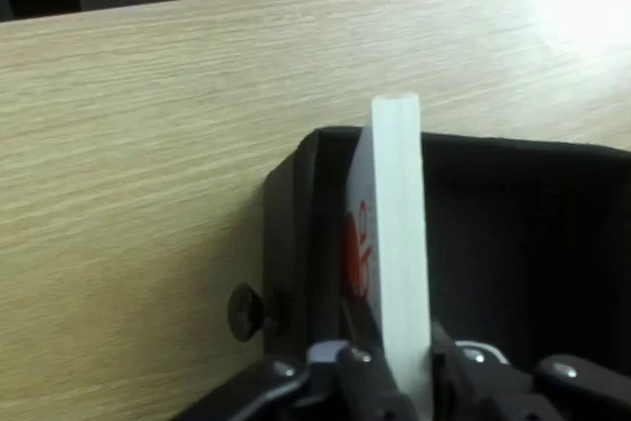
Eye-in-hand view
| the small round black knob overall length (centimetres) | 2.3 |
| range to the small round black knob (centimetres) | 21.2 |
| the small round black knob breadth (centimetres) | 1.5 |
